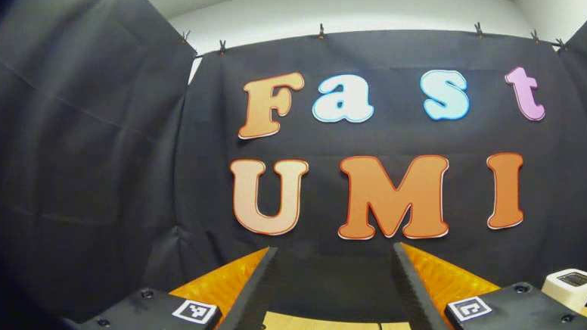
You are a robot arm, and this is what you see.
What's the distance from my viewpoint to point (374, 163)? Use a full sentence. In camera coordinates, point (374, 163) has a depth of 0.698 m.
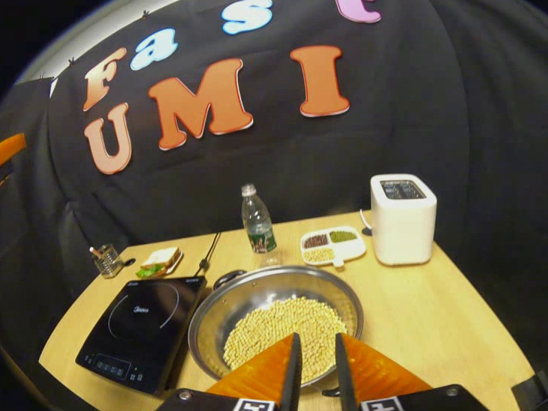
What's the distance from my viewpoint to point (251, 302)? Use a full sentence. In camera coordinates, point (251, 302) has a depth of 0.410 m.
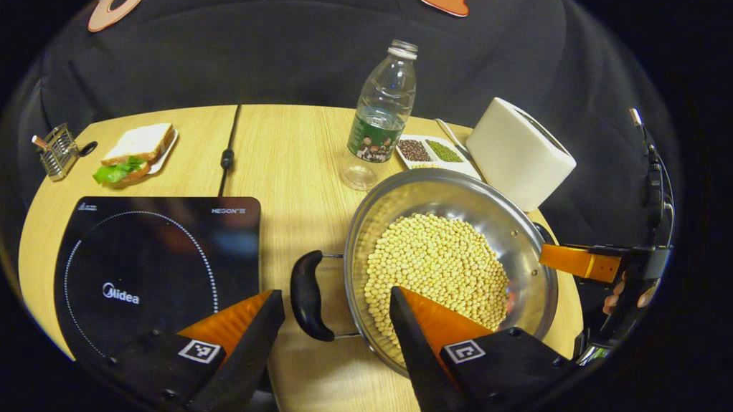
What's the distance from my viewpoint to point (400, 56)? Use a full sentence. In camera coordinates, point (400, 56) has a depth of 0.190 m.
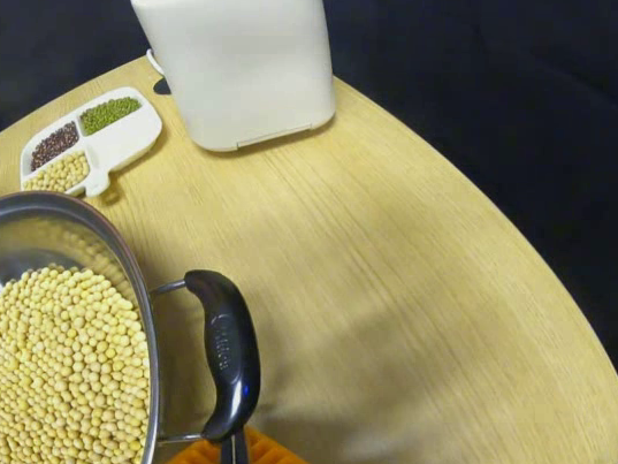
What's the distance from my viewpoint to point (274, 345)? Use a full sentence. In camera coordinates, point (274, 345) has a depth of 0.183 m.
